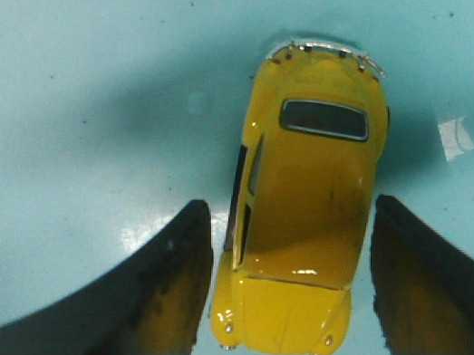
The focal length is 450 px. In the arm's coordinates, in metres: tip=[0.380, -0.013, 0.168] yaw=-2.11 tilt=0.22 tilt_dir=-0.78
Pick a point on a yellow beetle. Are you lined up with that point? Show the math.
Yellow beetle: pixel (317, 124)
Spot straight below the gripper: (286, 235)
Offset right in the image ≈ 0.009 m
Offset up in the image ≈ 0.032 m
Image right, in the arm's axes = (cos(yaw), sin(yaw)) = (cos(-2.11), sin(-2.11)) = (-0.513, -0.858)
Image up, in the arm's axes = (-sin(yaw), cos(yaw)) = (0.858, -0.513)
Move = offset right * image right + offset up * image up = 0.009 * (-0.513, -0.858) + 0.032 * (0.858, -0.513) = (0.023, -0.024) m
New position = tip + move = (0.380, -0.013) + (0.023, -0.024) = (0.403, -0.037) m
Length of the move = sqrt(0.023^2 + (-0.024)^2) = 0.033 m
Lined up (within 0.02 m)? 0.033 >= 0.02, so no
